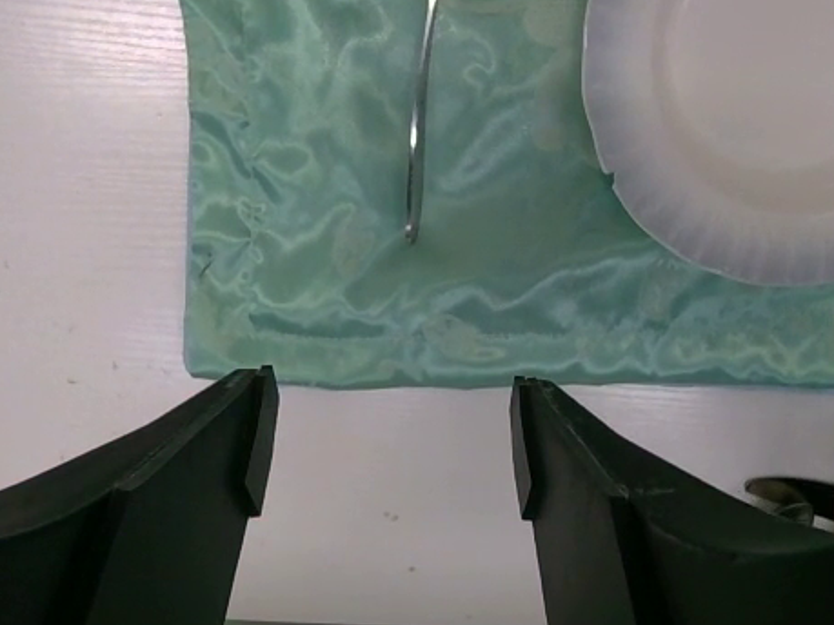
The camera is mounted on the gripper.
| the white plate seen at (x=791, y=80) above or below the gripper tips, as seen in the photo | above |
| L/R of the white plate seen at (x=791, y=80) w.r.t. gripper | right |
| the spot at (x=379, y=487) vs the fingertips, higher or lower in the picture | lower |
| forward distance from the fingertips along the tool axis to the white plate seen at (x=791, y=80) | 7.8 inches |
